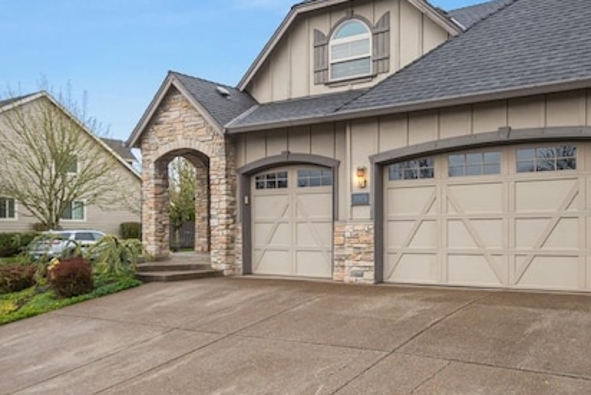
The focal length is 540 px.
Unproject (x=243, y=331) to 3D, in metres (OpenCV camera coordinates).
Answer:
(-0.73, 1.89, 7.60)

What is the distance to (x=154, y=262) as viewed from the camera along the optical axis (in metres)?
13.6

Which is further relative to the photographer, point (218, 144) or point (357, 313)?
point (218, 144)

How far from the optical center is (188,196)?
27.6 meters

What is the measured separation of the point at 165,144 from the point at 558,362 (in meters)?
11.1

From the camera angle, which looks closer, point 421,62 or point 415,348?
point 415,348

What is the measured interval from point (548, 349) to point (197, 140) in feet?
32.3

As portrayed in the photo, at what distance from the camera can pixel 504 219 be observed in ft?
29.6

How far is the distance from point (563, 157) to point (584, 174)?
45 cm

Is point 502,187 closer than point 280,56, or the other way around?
point 502,187

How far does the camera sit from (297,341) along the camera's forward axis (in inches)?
271

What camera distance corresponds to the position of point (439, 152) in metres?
9.86

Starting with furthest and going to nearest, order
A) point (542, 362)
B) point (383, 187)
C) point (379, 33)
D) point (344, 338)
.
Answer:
point (379, 33) → point (383, 187) → point (344, 338) → point (542, 362)

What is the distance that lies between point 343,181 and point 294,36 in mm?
4645

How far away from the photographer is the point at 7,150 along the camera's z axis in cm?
2327

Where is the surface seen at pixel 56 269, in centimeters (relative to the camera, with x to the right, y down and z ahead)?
(-478, 146, 1119)

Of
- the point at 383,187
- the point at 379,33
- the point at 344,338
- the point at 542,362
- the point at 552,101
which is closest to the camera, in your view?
the point at 542,362

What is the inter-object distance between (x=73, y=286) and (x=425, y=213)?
7.14m

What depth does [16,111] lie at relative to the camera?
23.1 meters

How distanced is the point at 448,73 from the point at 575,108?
8.15ft

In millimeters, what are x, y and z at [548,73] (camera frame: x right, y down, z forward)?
(4068, -1980, 8525)

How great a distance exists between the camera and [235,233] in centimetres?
1293

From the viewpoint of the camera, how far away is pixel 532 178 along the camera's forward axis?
8.83 meters
